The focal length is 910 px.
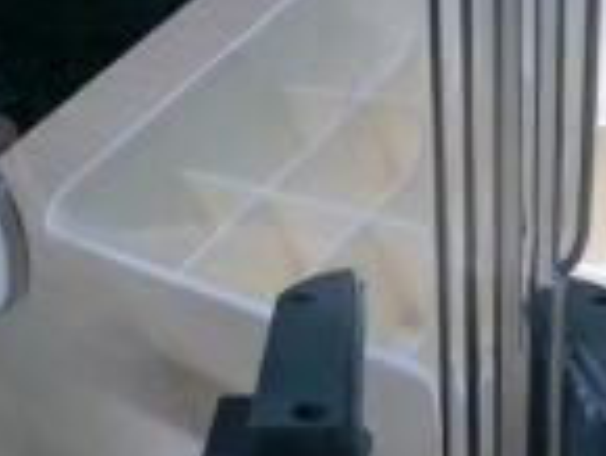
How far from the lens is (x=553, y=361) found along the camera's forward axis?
0.082 metres

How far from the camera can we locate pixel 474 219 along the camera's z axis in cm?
7.6

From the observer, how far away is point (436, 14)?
0.235ft

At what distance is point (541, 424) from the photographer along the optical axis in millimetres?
82

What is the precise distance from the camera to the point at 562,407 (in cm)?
8.5

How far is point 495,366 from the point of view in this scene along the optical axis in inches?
3.11

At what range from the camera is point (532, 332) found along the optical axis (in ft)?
0.261
